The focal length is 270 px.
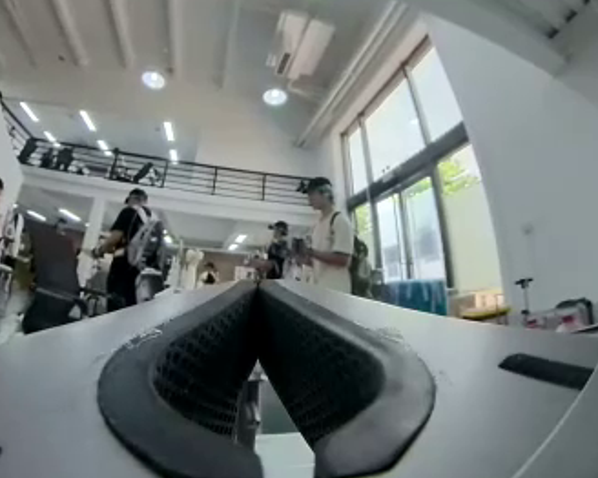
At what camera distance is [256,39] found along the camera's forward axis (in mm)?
4571

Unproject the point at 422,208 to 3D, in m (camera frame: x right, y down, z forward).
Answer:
(1.830, -0.375, 4.075)

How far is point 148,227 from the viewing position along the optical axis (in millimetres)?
2036

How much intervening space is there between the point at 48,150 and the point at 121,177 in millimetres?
2178

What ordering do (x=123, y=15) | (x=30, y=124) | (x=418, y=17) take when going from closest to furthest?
(x=418, y=17), (x=123, y=15), (x=30, y=124)

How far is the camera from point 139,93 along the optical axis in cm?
520.7

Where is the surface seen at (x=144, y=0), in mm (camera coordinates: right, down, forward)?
(-2953, -4492, 3450)

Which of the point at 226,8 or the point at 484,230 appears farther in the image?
the point at 226,8

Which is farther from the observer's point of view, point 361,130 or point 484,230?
point 361,130

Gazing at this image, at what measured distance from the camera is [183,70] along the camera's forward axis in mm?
5290

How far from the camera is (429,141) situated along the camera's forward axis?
148.01 inches

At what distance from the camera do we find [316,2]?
3.76m

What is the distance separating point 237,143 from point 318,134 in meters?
1.98

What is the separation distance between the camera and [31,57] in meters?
3.82

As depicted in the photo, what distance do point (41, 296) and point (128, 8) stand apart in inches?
229.50

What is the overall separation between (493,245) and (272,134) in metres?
5.23

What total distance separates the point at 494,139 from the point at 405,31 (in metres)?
2.35

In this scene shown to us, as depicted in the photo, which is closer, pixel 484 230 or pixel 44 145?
pixel 484 230

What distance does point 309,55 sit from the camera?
4434 mm

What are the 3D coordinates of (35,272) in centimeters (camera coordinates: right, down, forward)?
(-134.0, 28.7, 111.2)

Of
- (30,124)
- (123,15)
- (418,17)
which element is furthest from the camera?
(30,124)

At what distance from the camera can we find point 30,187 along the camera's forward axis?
4474 millimetres

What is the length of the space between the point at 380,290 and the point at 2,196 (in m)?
5.60
